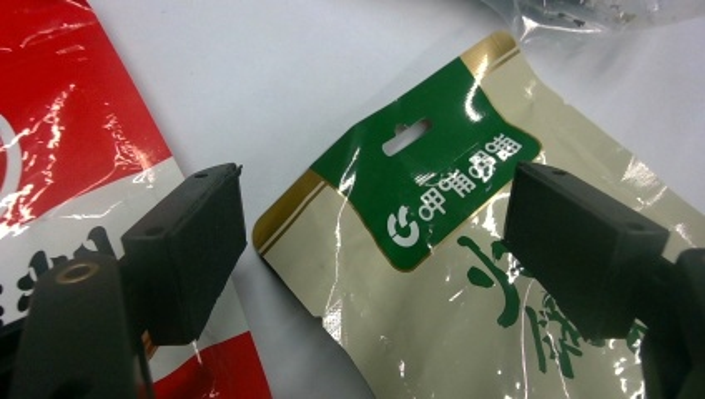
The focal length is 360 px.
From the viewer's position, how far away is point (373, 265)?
0.107 metres

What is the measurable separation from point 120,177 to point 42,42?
0.192 feet

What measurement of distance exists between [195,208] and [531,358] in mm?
96

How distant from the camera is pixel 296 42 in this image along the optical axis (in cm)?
14.3

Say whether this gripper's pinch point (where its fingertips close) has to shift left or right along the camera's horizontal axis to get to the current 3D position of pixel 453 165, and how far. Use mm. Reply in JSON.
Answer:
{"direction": "right", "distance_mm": 30}

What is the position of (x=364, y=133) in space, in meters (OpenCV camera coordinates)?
(0.004, -0.022, 0.121)

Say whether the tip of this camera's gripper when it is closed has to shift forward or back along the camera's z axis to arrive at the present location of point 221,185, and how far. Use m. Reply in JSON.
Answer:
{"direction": "back", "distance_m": 0.024}

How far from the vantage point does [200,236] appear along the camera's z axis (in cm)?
7.4

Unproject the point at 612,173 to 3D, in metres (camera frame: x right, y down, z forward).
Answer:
(0.101, -0.010, 0.139)

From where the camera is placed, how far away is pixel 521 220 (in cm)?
9.3

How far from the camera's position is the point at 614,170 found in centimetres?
14.0

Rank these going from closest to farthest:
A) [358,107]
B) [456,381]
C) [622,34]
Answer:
[456,381]
[358,107]
[622,34]

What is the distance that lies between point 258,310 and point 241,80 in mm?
82

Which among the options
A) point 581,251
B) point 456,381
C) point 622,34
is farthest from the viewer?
point 622,34

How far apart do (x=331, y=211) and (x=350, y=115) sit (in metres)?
0.041

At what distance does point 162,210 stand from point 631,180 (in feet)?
0.529

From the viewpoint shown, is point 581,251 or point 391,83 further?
point 391,83

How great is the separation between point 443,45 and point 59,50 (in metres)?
0.141

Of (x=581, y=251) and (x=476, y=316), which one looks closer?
(x=581, y=251)

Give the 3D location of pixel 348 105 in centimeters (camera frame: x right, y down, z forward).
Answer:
(-0.2, -3.5, 13.4)

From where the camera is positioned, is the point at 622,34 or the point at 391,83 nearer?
the point at 391,83

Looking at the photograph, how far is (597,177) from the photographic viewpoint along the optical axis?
0.437 feet

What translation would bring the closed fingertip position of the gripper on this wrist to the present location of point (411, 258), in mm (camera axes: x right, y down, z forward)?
(13, 22, 2)

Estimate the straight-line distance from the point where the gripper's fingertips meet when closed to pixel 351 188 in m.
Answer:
0.008

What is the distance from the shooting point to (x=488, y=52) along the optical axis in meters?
0.139

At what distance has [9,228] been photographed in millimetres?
95

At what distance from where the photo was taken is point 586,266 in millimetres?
74
